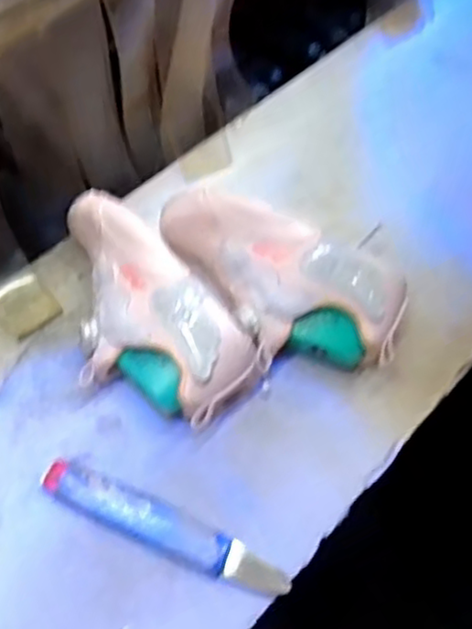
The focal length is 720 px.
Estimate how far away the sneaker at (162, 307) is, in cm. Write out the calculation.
Edge pixels: (71, 204), (242, 387)
Actual size parallel to the image plane ≈ 17.5 cm
Size in the image = sqrt((242 - 71)^2 + (387 - 204)^2) = 250 px
Depth = focal length * actual size / size in the image = 720 * 17.5 / 250 = 50.4 cm
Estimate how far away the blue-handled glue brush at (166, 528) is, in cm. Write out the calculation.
Edge pixels: (47, 468), (289, 591)
Actual size parallel to the image plane ≈ 17.0 cm
Size in the image = sqrt((289 - 47)^2 + (591 - 468)^2) = 271 px
Depth = focal length * actual size / size in the image = 720 * 17.0 / 271 = 45.2 cm
